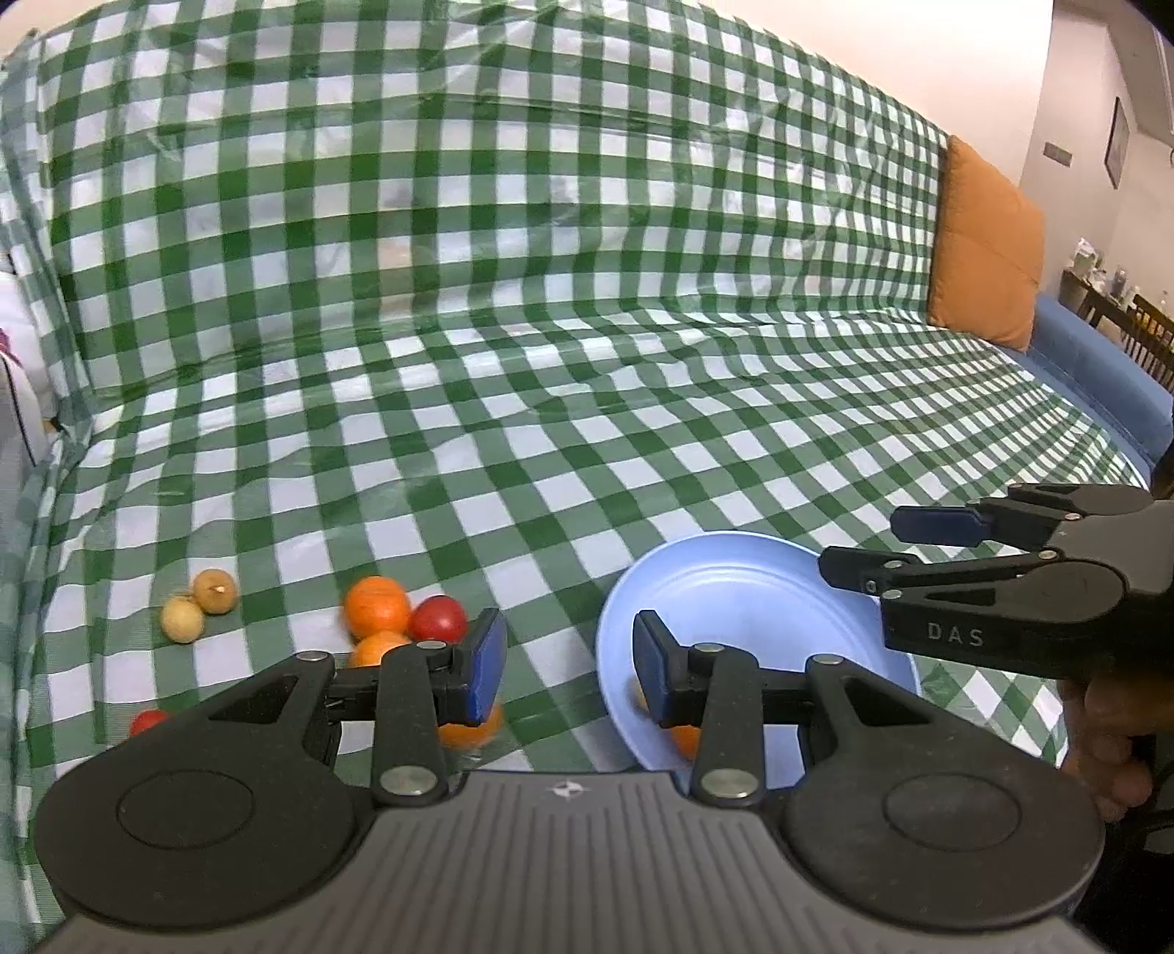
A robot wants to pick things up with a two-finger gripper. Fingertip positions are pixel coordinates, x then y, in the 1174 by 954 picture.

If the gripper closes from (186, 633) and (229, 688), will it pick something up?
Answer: No

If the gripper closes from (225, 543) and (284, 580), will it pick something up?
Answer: No

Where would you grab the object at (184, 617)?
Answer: [[183, 589], [223, 636]]

